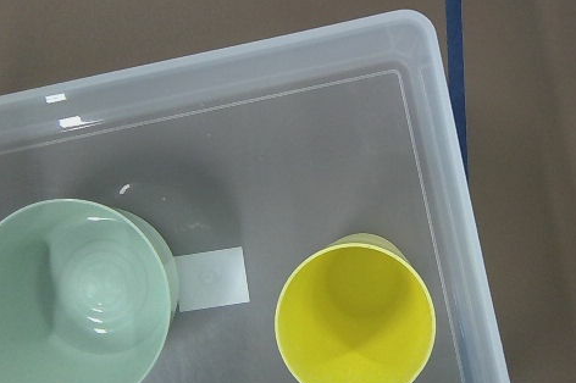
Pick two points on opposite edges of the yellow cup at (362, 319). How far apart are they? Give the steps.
True size ≈ 8.2 cm
Edges: (275, 319), (436, 319)
Size in pixels = 436 - 275 = 161 px
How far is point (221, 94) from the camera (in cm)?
35.8
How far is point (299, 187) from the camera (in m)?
0.357
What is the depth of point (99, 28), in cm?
36.5
